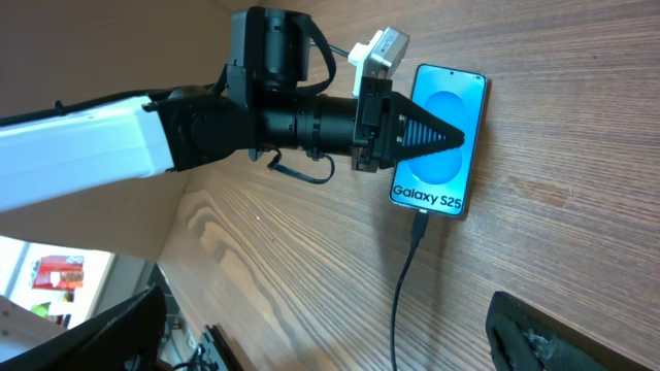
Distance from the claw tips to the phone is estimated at 246 mm.
